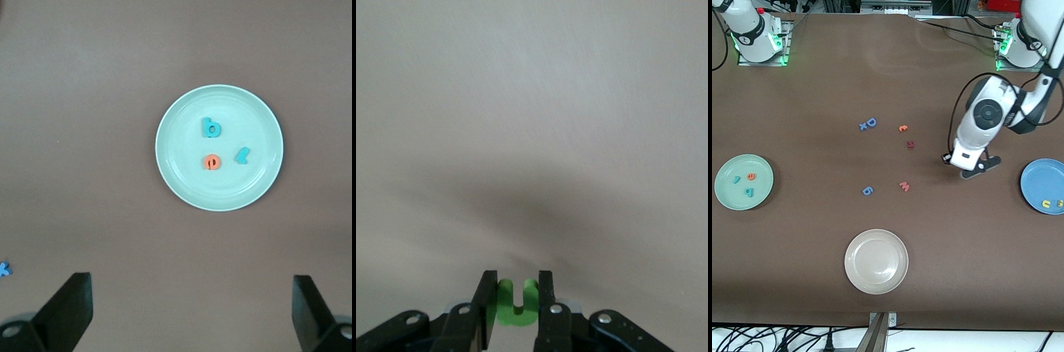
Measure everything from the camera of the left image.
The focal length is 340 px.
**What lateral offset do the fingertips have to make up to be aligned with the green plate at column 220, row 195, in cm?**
1.9 cm right.

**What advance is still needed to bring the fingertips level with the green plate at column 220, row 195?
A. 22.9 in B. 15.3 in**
B

